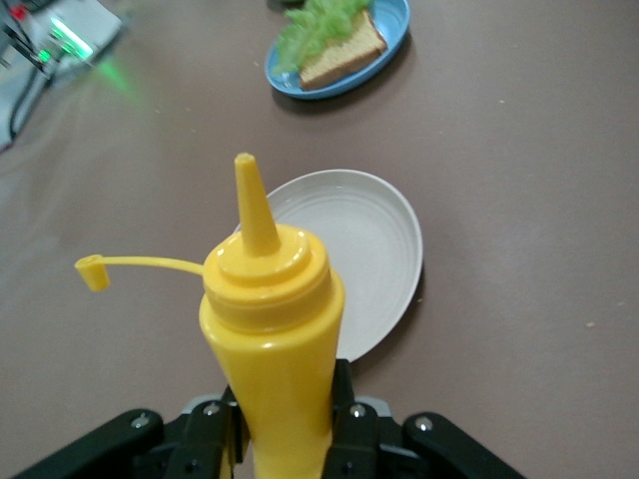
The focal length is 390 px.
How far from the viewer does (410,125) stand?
41.2 centimetres

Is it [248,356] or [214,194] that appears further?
[214,194]

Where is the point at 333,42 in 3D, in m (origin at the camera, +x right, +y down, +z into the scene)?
(0.016, -0.261, 0.505)

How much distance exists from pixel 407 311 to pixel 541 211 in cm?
13.4

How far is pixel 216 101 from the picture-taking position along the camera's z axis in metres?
0.60

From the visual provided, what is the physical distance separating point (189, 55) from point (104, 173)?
0.28m

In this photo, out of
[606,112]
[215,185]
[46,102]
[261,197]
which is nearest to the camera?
[261,197]

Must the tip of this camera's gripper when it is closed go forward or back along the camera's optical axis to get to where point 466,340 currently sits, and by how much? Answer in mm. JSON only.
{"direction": "forward", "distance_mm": 114}

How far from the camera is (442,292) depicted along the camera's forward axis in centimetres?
30.3

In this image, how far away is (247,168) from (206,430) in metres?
0.07

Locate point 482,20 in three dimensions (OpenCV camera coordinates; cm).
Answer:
(19.1, -26.2, 45.4)

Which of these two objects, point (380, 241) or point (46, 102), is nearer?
point (380, 241)

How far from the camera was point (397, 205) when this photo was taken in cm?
34.5

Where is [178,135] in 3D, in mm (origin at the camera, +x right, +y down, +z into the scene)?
(-221, -163, 592)

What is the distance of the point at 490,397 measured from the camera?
0.25 meters

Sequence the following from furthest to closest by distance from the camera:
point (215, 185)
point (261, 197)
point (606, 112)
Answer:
point (215, 185) > point (606, 112) > point (261, 197)

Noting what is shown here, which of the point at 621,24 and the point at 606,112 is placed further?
the point at 621,24

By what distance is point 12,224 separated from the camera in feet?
2.16

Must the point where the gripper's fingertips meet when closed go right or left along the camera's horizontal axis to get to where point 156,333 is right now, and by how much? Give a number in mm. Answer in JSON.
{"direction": "left", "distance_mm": 162}

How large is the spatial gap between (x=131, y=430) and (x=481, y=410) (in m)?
0.22

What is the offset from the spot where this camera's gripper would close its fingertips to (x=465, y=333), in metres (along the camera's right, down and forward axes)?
(0.116, 0.008, 0.117)

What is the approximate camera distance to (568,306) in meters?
0.26

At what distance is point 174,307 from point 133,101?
0.50 m

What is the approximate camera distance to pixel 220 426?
0.11 metres

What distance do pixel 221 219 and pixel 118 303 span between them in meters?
0.15

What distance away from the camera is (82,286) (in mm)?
492

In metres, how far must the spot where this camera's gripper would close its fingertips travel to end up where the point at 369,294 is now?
0.17
